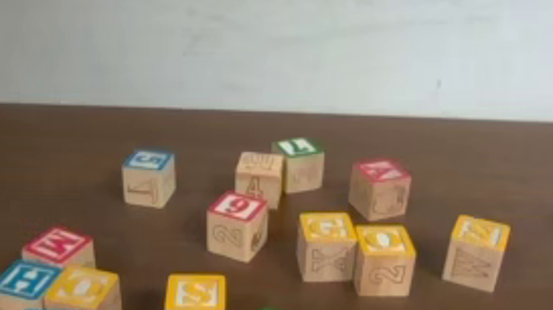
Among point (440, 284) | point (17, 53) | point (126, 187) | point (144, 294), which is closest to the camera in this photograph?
point (144, 294)

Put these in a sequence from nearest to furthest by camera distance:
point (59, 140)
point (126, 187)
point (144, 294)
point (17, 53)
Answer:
point (144, 294)
point (126, 187)
point (59, 140)
point (17, 53)

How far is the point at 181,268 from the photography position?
1.324 feet

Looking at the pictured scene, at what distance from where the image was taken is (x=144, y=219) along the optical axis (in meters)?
0.450

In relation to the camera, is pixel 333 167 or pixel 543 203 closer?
pixel 543 203

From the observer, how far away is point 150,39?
0.603m

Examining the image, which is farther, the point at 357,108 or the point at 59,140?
the point at 357,108

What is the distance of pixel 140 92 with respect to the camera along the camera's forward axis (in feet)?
2.055

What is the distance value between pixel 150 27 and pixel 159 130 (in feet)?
0.314

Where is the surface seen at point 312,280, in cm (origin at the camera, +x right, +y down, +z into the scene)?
(2.1, 7.6, 39.8)

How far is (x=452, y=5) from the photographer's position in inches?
23.14

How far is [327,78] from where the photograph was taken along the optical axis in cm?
61.9

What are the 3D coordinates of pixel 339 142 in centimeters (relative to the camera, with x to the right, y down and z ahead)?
(5.2, -1.0, 57.6)

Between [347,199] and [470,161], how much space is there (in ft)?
0.417

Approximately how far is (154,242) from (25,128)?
22.5cm

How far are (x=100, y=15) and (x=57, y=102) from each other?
0.101 m

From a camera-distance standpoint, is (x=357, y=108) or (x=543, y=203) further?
(x=357, y=108)

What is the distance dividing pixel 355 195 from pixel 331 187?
0.101ft

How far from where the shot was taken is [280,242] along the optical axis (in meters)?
0.435

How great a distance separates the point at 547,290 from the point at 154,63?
1.260ft

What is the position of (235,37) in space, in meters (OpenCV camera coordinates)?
(-0.038, -0.105, 0.602)

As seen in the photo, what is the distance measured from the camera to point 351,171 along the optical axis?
0.529 metres

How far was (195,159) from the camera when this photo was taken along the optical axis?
0.537 meters
